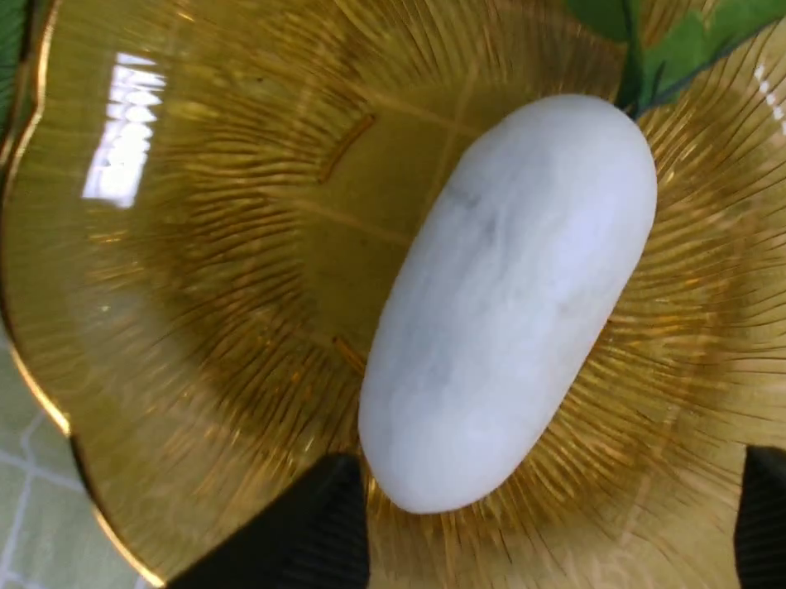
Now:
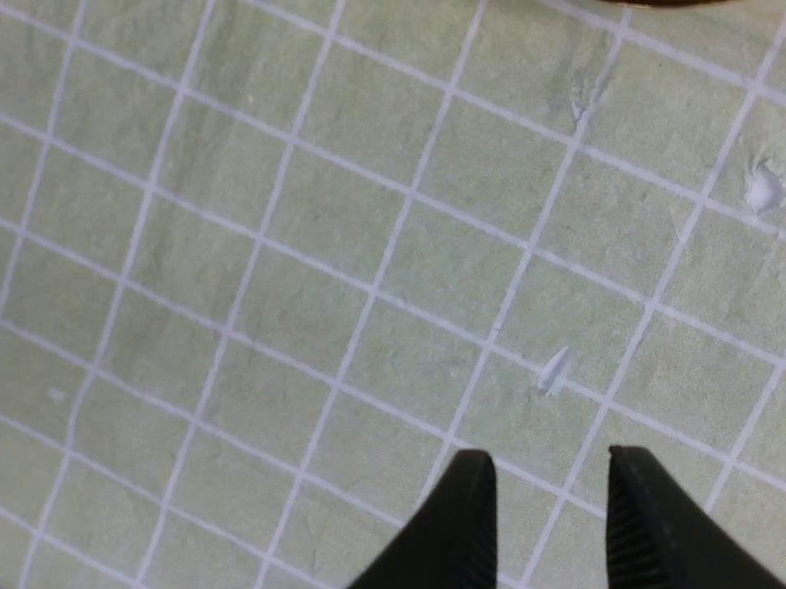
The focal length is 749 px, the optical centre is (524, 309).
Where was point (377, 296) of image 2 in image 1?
out of view
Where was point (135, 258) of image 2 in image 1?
out of view
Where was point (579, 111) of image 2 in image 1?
out of view
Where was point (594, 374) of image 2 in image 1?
out of view
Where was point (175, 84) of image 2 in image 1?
out of view
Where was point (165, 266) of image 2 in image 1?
out of view
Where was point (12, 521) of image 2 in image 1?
out of view
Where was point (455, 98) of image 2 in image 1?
out of view
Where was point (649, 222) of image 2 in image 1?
out of view
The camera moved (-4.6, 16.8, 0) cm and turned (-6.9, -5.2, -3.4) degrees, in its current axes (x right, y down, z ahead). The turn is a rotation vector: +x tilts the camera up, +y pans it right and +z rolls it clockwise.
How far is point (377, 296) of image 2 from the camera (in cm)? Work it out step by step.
In image 1: out of view, so can't triangulate
Estimated depth ≈ 28.3 cm
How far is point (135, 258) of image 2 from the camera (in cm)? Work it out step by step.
In image 1: out of view, so can't triangulate
Estimated depth ≈ 29.7 cm
